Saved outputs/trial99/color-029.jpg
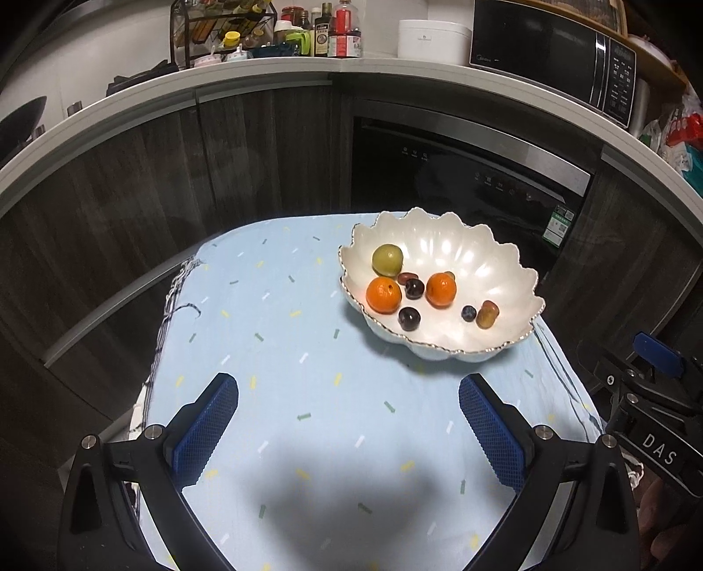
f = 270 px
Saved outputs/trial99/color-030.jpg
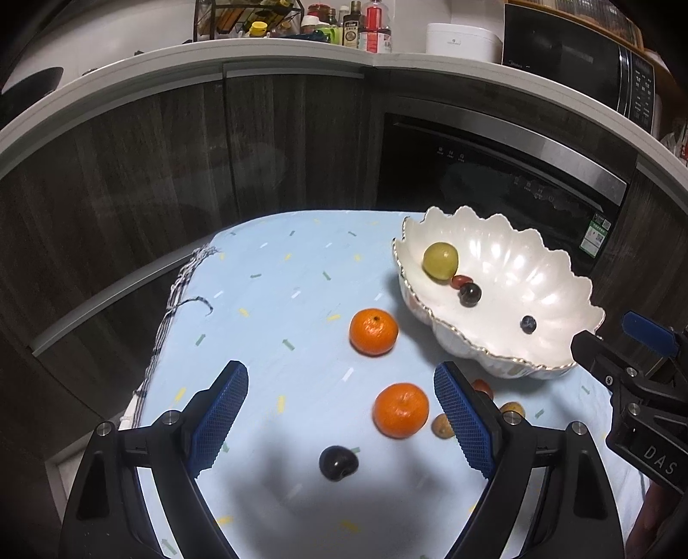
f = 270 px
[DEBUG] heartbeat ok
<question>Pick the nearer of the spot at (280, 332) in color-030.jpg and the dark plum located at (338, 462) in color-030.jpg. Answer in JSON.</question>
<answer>{"result": "dark plum located at (338, 462) in color-030.jpg"}</answer>
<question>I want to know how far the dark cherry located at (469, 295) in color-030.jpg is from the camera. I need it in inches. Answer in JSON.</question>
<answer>{"result_in": 11.1}</answer>
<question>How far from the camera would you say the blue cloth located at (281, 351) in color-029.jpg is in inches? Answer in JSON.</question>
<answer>{"result_in": 12.4}</answer>
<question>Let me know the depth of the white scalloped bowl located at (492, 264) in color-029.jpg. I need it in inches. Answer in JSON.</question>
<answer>{"result_in": 15.2}</answer>
